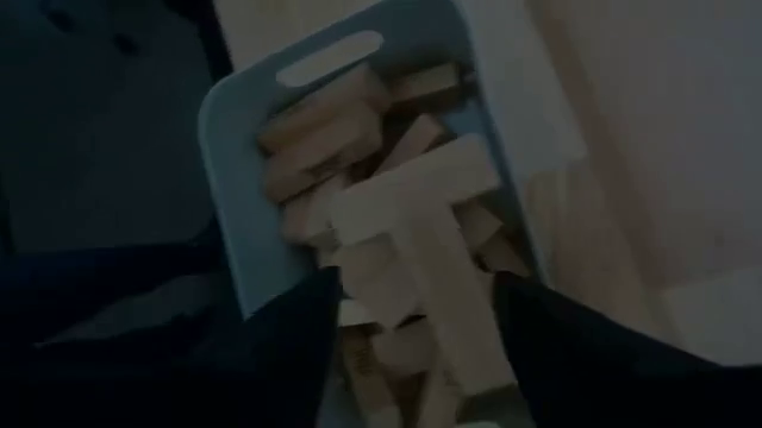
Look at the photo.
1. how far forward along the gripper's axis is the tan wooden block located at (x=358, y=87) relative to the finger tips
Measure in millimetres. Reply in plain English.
Looking down the gripper's axis, the fingertips are behind the tan wooden block located at (x=358, y=87) by 115 millimetres.
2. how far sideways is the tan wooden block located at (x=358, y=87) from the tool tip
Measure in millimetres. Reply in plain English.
The lateral shift required before the jaws line up with the tan wooden block located at (x=358, y=87) is 24 millimetres left.
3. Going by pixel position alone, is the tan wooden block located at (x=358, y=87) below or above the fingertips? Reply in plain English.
The tan wooden block located at (x=358, y=87) appears above the fingertips in the photo.
